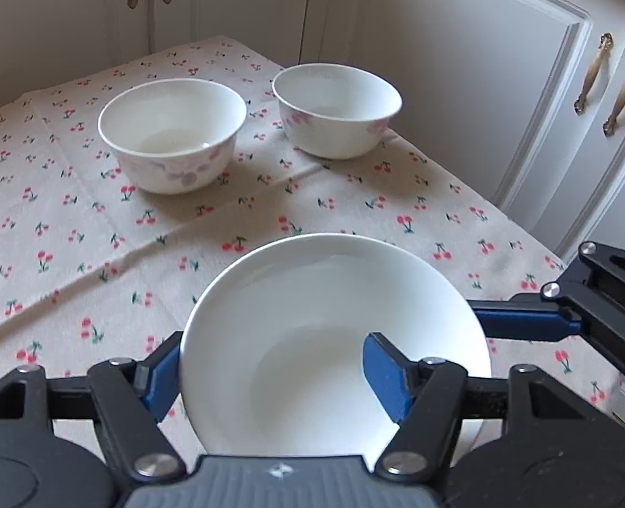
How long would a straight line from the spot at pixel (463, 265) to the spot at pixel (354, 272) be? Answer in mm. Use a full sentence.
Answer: A straight line from the spot at pixel (463, 265) to the spot at pixel (354, 272) would be 154 mm long.
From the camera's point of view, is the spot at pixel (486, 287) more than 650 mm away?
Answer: Nope.
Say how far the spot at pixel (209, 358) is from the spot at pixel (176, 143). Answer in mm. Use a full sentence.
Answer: Measured point to point, the spot at pixel (209, 358) and the spot at pixel (176, 143) are 253 mm apart.
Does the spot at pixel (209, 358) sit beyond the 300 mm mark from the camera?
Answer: Nope.
